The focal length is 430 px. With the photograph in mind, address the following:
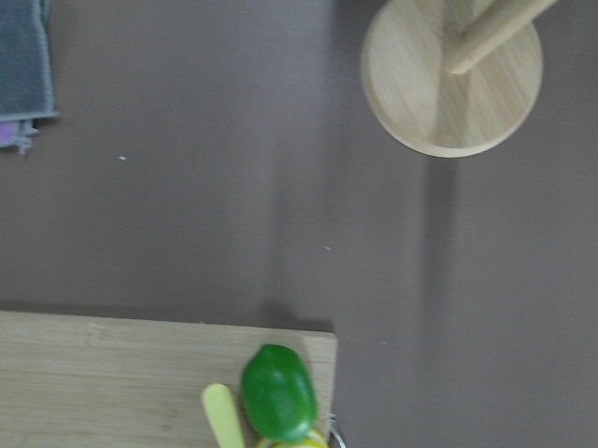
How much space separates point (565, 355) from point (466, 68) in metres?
0.250

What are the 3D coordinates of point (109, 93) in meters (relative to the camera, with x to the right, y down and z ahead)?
(-0.152, -0.103, 0.345)

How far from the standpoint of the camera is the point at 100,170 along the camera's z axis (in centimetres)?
34.3

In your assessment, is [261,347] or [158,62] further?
[158,62]

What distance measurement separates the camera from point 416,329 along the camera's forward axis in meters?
0.355

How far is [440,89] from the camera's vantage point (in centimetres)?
33.7

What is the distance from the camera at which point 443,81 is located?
1.103 feet

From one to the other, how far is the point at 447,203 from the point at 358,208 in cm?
7.4

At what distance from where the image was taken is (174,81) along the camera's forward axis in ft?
1.141

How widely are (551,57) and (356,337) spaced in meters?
0.288

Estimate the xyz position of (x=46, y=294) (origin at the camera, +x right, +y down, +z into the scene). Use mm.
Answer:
(-199, 56, 338)

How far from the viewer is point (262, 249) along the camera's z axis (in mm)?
348

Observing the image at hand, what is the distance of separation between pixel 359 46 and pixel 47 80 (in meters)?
0.250

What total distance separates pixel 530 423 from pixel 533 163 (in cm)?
21.7

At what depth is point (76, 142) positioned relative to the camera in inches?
13.49

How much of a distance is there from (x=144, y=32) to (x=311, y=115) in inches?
5.87

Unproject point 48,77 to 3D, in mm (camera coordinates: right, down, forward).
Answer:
(-197, -114, 337)

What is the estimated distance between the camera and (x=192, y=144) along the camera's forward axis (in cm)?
34.7

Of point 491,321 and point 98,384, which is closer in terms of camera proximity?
point 98,384

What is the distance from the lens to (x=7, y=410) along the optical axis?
1.065ft

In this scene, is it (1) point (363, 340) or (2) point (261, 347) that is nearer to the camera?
(2) point (261, 347)
